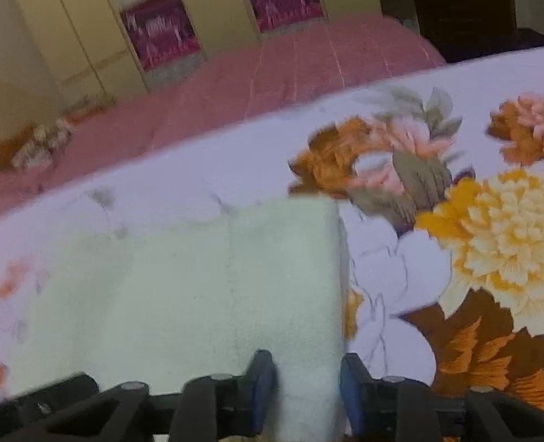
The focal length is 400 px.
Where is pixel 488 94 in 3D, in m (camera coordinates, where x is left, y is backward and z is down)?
(-0.188, -0.312, -0.118)

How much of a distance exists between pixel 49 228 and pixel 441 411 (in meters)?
0.433

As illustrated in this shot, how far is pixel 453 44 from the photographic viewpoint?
2.452m

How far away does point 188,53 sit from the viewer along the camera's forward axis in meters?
2.276

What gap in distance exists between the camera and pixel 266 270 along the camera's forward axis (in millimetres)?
187

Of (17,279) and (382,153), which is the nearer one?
(382,153)

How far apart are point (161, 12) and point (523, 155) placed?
93.16 inches

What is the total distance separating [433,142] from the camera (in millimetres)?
284

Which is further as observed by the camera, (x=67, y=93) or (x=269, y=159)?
(x=67, y=93)

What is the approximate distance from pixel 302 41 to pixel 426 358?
169.4cm

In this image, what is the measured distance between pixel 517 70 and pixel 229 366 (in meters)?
0.378

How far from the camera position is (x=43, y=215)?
432 millimetres

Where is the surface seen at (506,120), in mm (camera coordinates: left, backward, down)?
(-182, -275, -84)

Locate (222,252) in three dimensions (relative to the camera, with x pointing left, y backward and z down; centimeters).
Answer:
(2.5, -20.2, 1.6)

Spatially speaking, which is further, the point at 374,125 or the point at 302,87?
the point at 302,87

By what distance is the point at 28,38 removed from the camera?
2.043 meters

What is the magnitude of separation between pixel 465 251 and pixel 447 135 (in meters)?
0.122

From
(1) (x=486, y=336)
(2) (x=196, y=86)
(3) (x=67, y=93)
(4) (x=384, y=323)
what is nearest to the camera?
(1) (x=486, y=336)

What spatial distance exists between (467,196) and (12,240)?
0.480m

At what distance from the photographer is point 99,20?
2103mm

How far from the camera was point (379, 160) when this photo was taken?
11.32 inches

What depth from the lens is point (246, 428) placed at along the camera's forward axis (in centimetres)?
9.1

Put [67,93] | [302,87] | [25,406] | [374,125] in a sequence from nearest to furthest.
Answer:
[25,406], [374,125], [302,87], [67,93]
